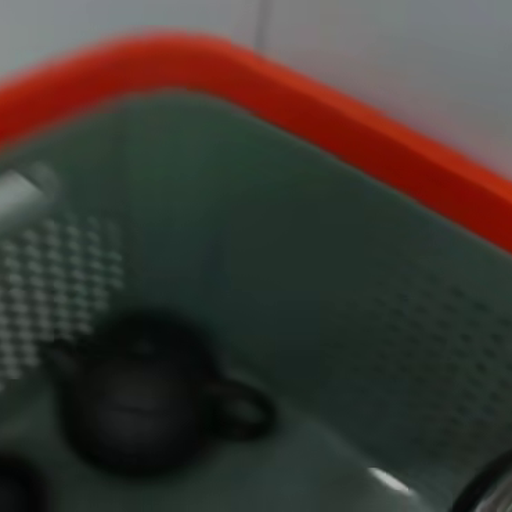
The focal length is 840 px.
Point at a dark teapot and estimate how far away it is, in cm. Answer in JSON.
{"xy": [145, 400], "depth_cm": 38.4}
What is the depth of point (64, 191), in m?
0.362
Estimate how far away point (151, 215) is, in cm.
40.1
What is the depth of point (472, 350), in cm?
33.5
